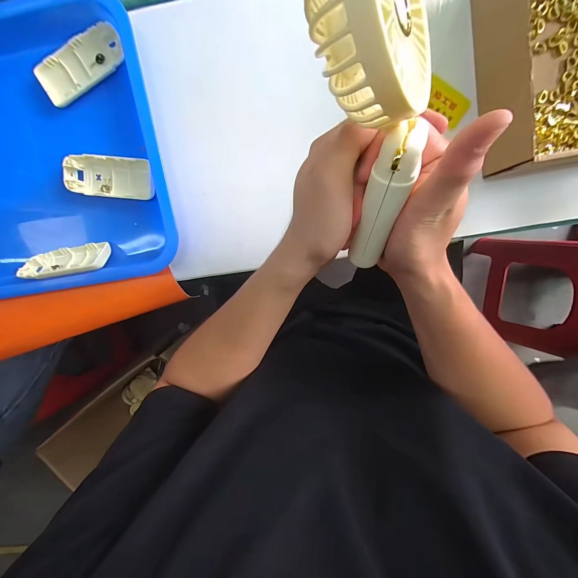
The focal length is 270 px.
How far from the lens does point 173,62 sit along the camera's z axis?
356 mm

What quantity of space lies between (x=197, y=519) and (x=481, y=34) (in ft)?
1.667

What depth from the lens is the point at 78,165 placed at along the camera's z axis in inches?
12.83

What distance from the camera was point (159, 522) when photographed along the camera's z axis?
171 mm

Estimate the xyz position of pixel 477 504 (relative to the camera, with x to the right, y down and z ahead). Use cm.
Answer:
(12.5, 14.3, 17.8)

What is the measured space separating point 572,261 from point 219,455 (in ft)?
3.029

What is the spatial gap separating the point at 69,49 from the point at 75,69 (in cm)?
1.8

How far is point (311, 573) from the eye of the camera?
15.5 centimetres

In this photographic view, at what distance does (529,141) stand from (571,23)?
167mm

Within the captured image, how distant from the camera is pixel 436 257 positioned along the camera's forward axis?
0.203 metres

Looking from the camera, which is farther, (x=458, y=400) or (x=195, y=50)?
(x=195, y=50)

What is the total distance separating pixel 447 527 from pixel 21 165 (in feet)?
2.756

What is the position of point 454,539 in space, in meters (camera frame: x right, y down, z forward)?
(0.102, 0.154, 0.165)

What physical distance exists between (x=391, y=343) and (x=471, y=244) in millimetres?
860

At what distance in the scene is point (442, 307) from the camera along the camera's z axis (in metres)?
0.229

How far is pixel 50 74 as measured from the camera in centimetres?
31.2

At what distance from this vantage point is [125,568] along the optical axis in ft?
0.490

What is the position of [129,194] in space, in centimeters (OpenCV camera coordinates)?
(-19.4, -11.6, 32.8)

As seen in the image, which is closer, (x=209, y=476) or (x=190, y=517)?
(x=190, y=517)

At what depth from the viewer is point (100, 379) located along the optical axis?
0.991 metres

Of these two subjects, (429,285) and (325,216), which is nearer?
(325,216)

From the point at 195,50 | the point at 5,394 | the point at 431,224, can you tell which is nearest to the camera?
the point at 431,224

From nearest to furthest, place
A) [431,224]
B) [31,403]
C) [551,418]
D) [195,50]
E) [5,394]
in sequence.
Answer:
1. [431,224]
2. [551,418]
3. [195,50]
4. [5,394]
5. [31,403]
